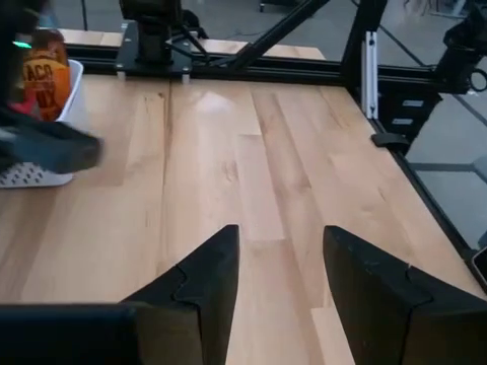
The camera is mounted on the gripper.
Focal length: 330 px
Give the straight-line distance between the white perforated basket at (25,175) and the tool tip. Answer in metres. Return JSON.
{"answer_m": 0.344}

